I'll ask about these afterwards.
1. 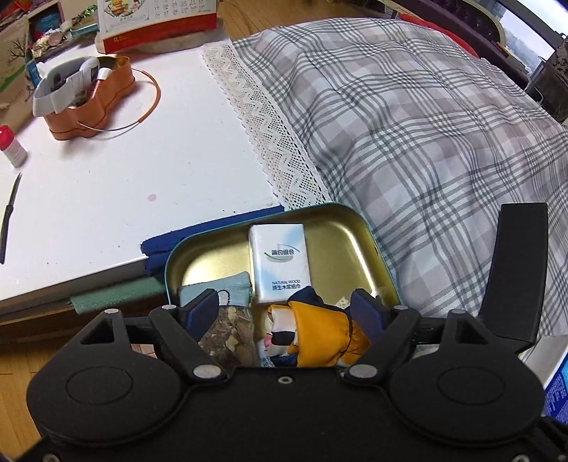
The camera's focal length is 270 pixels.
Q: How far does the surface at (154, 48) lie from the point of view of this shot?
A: The depth of the surface at (154, 48) is 15.5in.
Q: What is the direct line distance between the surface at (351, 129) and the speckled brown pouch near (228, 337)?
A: The distance of the surface at (351, 129) from the speckled brown pouch near (228, 337) is about 9.7in.
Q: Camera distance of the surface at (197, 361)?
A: The range from the camera to the surface at (197, 361) is 2.5in.
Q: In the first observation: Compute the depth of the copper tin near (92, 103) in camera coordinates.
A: The copper tin near (92, 103) appears at a camera distance of 10.8in.
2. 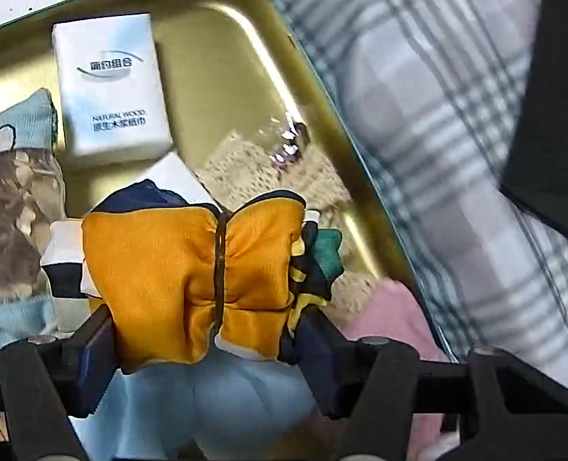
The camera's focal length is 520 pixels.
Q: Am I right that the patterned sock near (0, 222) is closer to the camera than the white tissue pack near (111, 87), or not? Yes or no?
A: yes
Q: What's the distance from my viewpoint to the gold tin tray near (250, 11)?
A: The distance between the lens and the gold tin tray near (250, 11) is 10.7in.
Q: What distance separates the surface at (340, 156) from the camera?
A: The scene depth at the surface at (340, 156) is 10.4in.
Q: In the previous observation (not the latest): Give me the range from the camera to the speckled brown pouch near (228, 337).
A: From the lens, the speckled brown pouch near (228, 337) is about 7.2in away.
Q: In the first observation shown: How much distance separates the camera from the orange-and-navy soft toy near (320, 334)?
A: The orange-and-navy soft toy near (320, 334) is at a depth of 6.6in.
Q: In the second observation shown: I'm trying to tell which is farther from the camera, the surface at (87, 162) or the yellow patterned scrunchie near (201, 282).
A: Out of the surface at (87, 162) and the yellow patterned scrunchie near (201, 282), the one further from the camera is the surface at (87, 162).
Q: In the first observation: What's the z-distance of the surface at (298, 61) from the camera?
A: The photo places the surface at (298, 61) at a depth of 13.0in.
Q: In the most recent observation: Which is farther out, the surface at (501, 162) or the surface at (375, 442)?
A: Depth comparison of the surface at (501, 162) and the surface at (375, 442): the farther is the surface at (501, 162).
